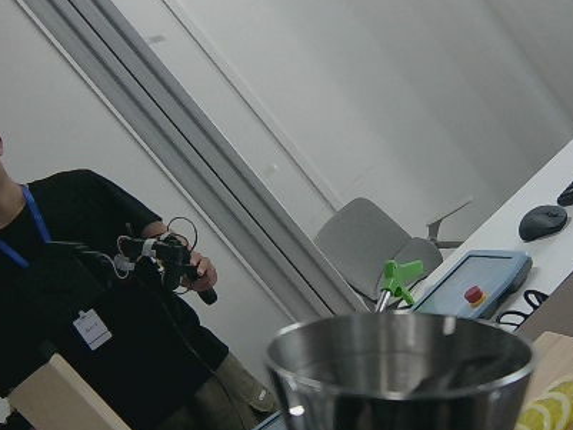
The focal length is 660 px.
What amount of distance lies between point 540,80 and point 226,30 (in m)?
1.230

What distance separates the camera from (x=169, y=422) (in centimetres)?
164.3

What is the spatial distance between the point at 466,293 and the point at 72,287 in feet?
2.261

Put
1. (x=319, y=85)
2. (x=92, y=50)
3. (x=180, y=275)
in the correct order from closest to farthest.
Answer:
(x=92, y=50) → (x=180, y=275) → (x=319, y=85)

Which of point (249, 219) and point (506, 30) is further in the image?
point (506, 30)

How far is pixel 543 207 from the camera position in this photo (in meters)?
1.187

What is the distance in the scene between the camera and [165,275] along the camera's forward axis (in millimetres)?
1263

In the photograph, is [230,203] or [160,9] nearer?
[230,203]

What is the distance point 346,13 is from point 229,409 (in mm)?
1704

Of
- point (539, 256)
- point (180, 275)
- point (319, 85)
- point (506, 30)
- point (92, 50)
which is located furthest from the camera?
point (319, 85)

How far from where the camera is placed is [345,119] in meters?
2.682

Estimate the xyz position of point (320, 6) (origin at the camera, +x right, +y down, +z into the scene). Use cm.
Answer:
(13.9, -83.6, 267.7)

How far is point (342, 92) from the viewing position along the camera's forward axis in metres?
2.684

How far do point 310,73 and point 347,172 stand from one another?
419mm

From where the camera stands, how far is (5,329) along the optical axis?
3.926 feet

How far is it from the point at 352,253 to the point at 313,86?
862 mm

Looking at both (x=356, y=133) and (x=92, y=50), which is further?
(x=356, y=133)

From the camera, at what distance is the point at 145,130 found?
641 millimetres

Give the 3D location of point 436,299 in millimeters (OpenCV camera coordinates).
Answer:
(273, 154, 1192)

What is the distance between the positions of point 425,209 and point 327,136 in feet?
1.659

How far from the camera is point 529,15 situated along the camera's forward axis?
7.734ft

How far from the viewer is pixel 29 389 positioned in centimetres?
120.0

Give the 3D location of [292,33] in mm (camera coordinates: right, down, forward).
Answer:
(24, -719, 2653)
